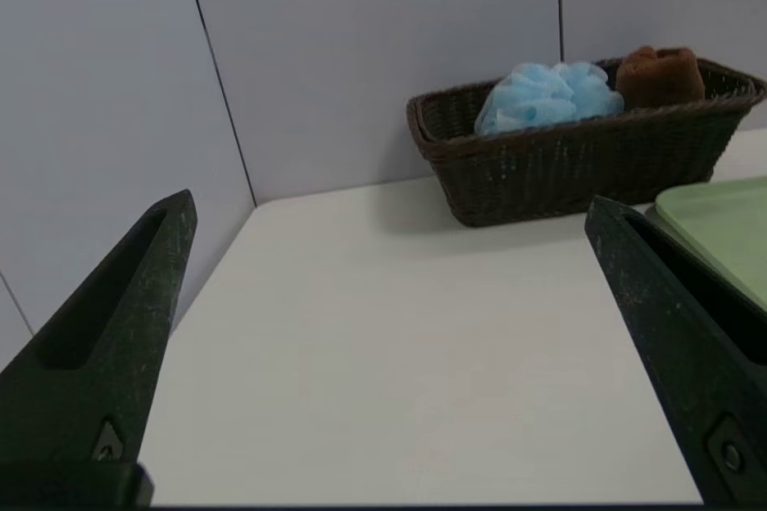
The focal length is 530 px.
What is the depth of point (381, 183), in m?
0.689
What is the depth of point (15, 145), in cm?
32.3
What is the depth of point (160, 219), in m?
0.108
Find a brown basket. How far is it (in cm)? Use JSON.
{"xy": [527, 174], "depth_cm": 47.4}
